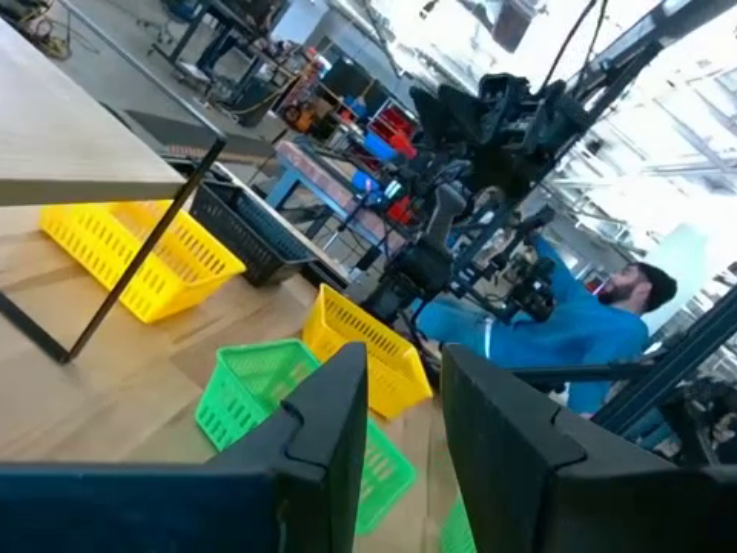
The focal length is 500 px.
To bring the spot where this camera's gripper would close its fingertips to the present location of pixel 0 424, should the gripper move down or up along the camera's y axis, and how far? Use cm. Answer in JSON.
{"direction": "down", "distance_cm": 5.7}

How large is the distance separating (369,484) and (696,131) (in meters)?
3.691

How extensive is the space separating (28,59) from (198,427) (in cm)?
24.8

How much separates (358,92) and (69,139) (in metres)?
3.611

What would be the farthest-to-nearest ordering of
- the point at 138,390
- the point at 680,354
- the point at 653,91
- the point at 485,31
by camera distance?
the point at 485,31, the point at 653,91, the point at 680,354, the point at 138,390

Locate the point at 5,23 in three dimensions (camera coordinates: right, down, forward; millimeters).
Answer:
(-204, -142, 278)

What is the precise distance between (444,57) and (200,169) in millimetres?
3726

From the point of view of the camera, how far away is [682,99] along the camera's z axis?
3189 mm

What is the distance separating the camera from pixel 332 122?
364.6 centimetres

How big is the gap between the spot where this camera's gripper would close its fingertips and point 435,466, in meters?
0.491

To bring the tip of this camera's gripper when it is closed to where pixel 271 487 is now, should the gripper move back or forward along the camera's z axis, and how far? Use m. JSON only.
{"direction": "back", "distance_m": 0.075}

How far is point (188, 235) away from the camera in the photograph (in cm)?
49.3

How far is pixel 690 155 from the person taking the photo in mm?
3258

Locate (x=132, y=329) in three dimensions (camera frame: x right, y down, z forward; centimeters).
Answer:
(-18.5, 4.2, 38.8)

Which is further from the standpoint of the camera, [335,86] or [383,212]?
[335,86]

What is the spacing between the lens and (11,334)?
0.305 meters

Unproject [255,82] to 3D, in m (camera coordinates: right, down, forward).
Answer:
(-0.825, -1.420, 3.636)

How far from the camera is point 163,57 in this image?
359.8 centimetres

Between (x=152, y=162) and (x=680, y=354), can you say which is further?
(x=680, y=354)

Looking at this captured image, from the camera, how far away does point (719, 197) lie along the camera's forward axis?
3.245 metres

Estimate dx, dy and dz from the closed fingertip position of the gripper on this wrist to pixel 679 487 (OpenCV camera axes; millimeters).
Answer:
(15, -3, -70)

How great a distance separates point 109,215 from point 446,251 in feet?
1.514

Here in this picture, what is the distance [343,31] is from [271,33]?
525 mm

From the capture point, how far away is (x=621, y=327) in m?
1.428

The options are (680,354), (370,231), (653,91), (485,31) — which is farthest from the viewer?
(485,31)

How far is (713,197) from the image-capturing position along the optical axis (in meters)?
3.262

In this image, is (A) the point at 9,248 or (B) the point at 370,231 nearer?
(A) the point at 9,248
